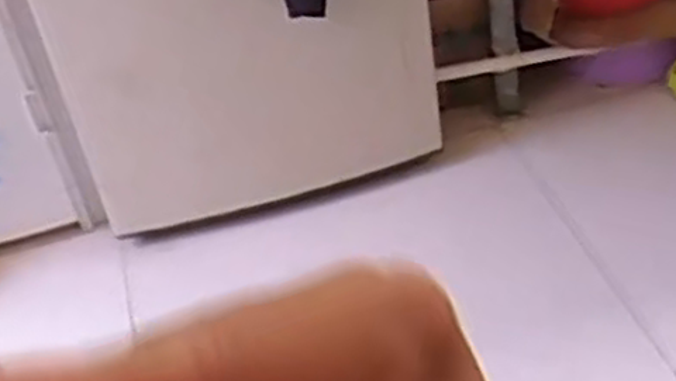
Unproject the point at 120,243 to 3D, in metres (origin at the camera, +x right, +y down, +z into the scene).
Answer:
(-0.302, 0.074, 1.418)

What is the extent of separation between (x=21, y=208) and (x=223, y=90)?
32.8 centimetres

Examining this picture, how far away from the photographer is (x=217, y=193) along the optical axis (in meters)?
1.421

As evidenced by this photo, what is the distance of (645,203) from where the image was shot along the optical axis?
1.385 metres

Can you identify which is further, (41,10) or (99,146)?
(99,146)

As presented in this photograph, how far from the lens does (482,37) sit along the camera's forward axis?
145.5 centimetres

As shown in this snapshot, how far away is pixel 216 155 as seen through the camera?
1.389m

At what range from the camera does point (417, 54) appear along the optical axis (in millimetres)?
1399

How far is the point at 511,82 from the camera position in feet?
5.005

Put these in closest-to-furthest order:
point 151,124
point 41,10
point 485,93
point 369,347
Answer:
point 369,347
point 41,10
point 151,124
point 485,93

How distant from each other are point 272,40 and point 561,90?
502 millimetres

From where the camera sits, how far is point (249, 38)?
131.1 centimetres

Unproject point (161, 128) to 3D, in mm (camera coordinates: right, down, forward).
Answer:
(-235, -83, 1353)

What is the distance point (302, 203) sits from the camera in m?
1.443

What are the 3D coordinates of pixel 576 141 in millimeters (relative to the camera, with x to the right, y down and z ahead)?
(355, -73, 1475)

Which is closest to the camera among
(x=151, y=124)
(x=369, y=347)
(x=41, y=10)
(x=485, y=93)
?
(x=369, y=347)

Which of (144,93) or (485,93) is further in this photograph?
(485,93)

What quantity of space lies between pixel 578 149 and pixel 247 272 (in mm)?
517

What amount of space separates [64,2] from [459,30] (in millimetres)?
557

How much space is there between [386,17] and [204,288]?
462 mm

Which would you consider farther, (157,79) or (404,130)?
(404,130)

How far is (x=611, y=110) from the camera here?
1.517 m

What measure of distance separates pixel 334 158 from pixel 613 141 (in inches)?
16.25
